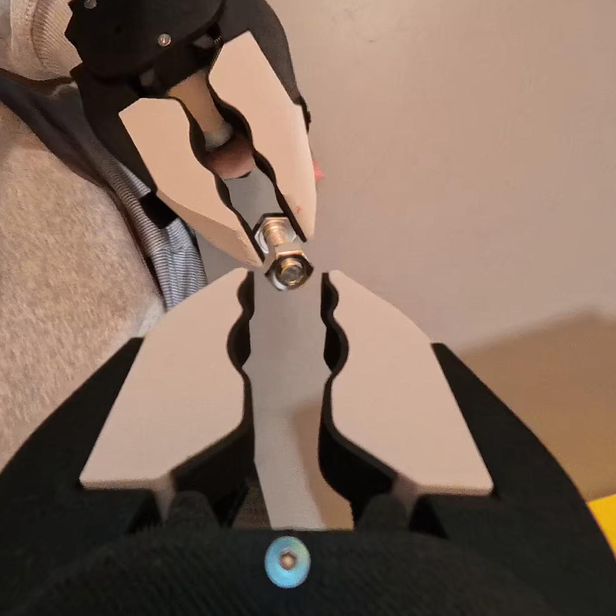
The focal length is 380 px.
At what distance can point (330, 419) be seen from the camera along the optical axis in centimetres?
7.6

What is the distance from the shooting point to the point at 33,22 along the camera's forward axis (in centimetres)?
21.0

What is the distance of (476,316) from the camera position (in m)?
0.314

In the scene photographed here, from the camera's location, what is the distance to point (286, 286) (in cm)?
16.4

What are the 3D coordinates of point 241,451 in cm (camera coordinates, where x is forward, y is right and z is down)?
(7.3, -1.3, 2.7)

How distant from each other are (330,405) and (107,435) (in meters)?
0.043

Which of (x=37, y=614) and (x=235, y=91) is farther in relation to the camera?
(x=235, y=91)

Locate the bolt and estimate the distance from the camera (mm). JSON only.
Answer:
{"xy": [274, 234], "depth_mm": 159}

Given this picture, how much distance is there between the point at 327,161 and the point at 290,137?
0.155m

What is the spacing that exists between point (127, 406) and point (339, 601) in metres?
0.051

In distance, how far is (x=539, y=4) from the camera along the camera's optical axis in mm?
291

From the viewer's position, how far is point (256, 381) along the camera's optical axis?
32.1 cm

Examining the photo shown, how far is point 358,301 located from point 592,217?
0.290 m

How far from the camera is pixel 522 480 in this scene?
68 mm

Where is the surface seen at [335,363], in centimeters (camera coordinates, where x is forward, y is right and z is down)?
(10.4, 0.7, 1.5)

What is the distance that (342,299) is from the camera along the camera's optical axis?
112 millimetres

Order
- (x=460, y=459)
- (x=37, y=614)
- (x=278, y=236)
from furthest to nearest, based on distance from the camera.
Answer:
(x=278, y=236), (x=460, y=459), (x=37, y=614)
